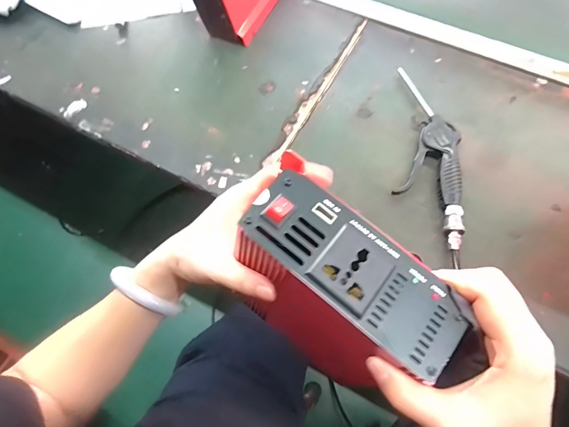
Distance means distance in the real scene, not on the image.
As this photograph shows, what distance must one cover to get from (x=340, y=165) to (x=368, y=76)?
0.17 m

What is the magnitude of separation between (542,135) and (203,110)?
1.577ft

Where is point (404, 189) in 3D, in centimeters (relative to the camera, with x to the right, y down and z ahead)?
(15.2, -3.1, 44.9)

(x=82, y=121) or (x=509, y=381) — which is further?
(x=82, y=121)

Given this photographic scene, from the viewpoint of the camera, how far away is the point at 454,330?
0.680 ft

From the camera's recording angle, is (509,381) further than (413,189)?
No

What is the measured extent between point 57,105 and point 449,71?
22.74 inches

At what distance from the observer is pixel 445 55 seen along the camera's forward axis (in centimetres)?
54.7

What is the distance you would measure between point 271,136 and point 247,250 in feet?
0.94

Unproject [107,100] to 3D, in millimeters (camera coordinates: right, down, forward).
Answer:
(-265, -169, 547)

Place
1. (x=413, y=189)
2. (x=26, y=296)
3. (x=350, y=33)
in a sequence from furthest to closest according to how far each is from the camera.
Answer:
1. (x=26, y=296)
2. (x=350, y=33)
3. (x=413, y=189)

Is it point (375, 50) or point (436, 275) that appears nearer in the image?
point (436, 275)

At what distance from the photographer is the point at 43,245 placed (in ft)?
4.30

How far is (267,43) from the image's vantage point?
22.63 inches

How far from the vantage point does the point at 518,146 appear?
48.3 centimetres

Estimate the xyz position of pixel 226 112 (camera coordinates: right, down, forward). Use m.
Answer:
(-0.085, -0.149, 0.532)

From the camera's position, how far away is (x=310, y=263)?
0.21 m

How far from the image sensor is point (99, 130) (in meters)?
0.51

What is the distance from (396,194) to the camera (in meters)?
0.45

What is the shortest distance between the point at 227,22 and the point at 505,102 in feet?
1.39

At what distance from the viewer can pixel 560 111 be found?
0.49 metres

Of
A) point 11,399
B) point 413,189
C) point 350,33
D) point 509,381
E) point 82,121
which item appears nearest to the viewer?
point 509,381

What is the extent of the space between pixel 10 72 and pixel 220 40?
324mm
